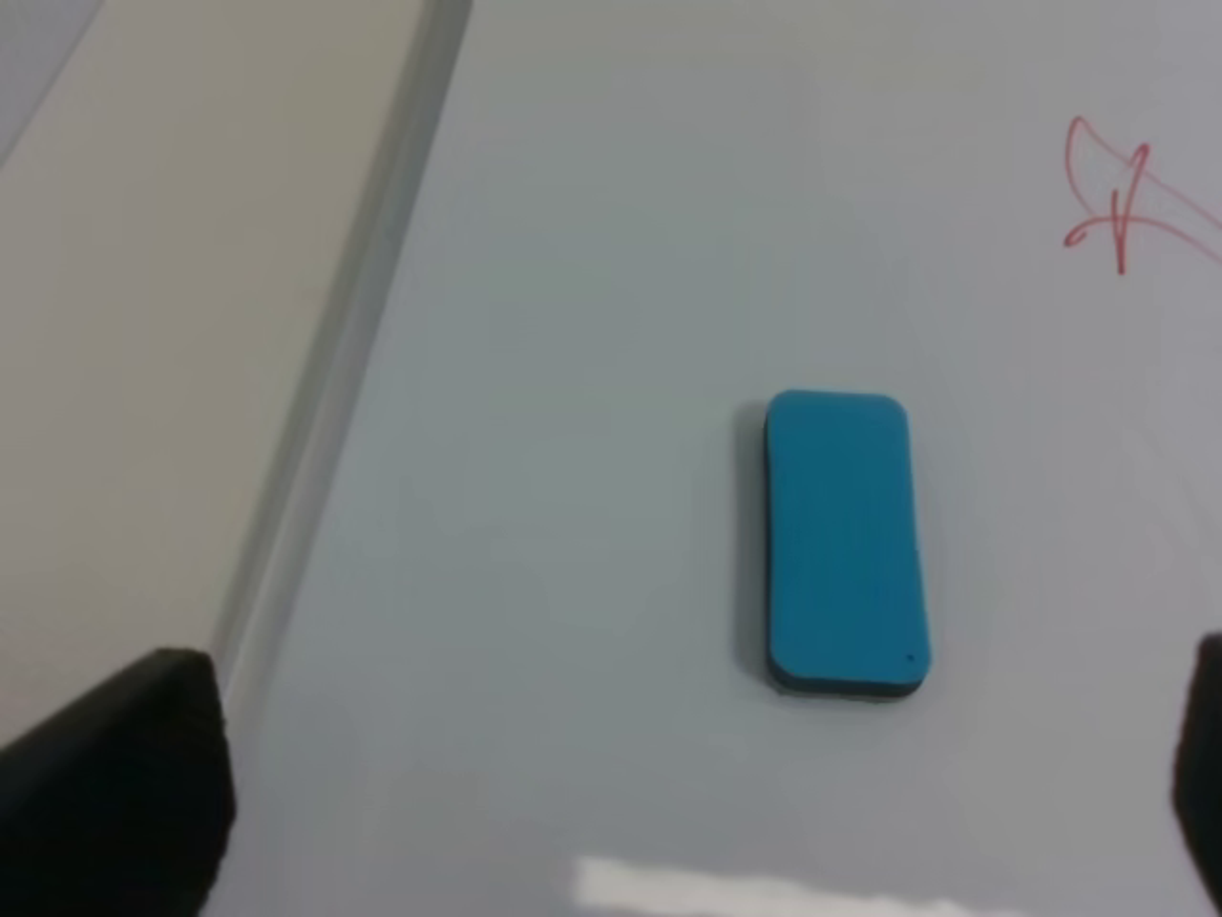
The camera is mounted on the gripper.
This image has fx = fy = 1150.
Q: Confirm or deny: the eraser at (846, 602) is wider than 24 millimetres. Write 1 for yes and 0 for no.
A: 1
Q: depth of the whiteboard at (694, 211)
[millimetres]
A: 457 millimetres
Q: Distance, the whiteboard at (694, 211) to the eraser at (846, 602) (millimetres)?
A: 180 millimetres
